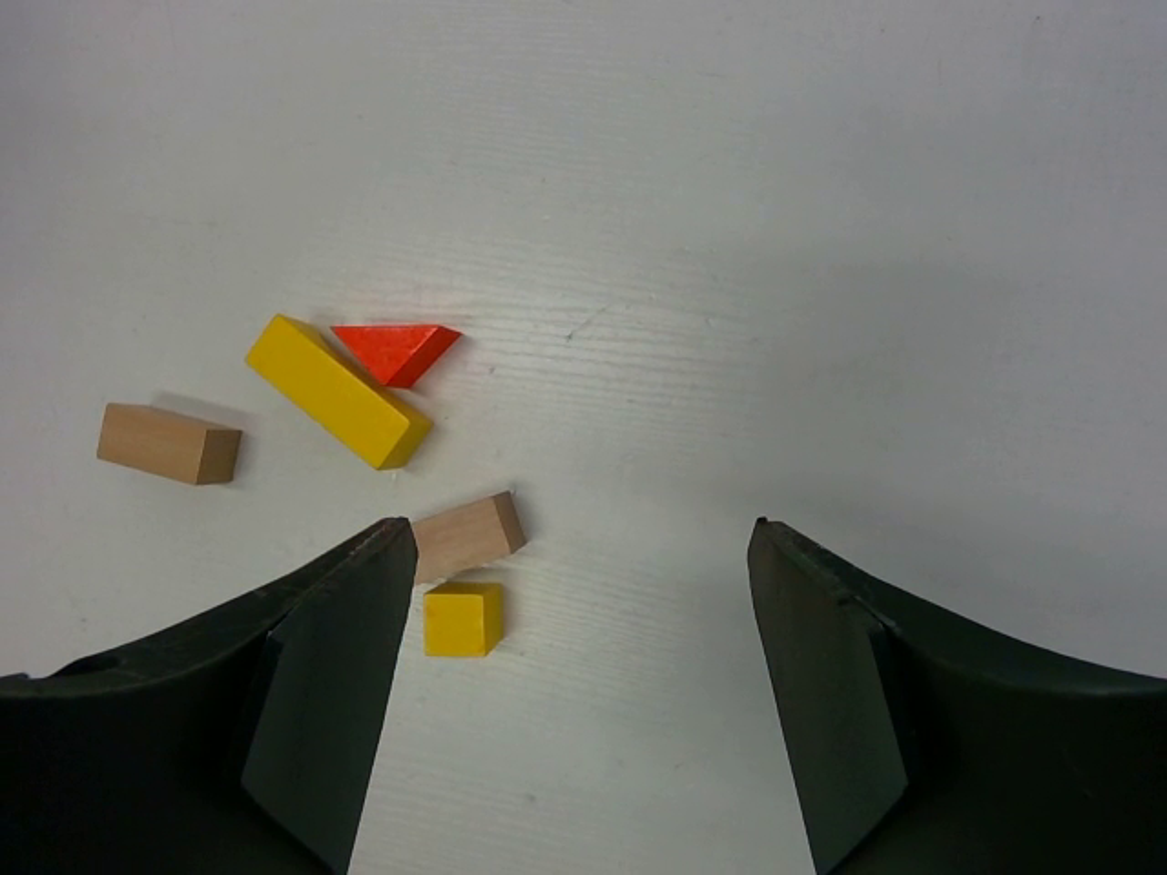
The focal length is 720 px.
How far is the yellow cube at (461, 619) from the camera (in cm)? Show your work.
Real size ≈ 3.3 cm
Edge pixels: (423, 619), (504, 619)
Size in the image = 504 − 423 = 81 px
Depth = focal length × real size / size in the image = 720 × 3.3 / 81 = 29.3 cm
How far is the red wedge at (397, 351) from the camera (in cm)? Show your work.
Real size ≈ 2.6 cm
Edge pixels: (397, 325), (397, 389)
Size in the image = 389 − 325 = 64 px
Depth = focal length × real size / size in the image = 720 × 2.6 / 64 = 29.2 cm
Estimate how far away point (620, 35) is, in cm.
29.3
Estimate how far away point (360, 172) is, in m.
0.312
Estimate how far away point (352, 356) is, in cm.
30.9
